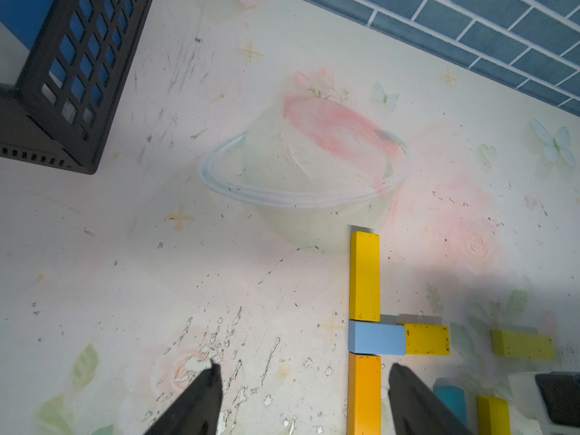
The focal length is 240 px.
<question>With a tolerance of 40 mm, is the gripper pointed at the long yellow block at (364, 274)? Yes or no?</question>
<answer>No.</answer>
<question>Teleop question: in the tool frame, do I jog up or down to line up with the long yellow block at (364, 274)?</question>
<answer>The gripper should go down.</answer>
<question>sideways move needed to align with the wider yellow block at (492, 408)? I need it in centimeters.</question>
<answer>Just about 21.0 cm right.</answer>
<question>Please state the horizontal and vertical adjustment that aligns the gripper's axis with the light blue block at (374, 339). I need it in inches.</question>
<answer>Shift 2.8 in right and 4.7 in down.</answer>
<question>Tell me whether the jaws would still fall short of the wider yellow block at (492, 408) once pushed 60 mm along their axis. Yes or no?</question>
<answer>Yes.</answer>
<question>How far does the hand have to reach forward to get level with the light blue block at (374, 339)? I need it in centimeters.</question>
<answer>Close to 11.5 cm.</answer>
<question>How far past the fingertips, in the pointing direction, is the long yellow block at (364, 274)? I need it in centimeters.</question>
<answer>15.4 cm along the approach axis.</answer>
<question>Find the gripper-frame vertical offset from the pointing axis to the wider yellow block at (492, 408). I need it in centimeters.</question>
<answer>Move 20.1 cm down.</answer>
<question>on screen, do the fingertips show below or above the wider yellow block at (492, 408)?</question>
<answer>In the picture, the fingertips are above the wider yellow block at (492, 408).</answer>
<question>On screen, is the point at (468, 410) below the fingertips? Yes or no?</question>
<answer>Yes.</answer>
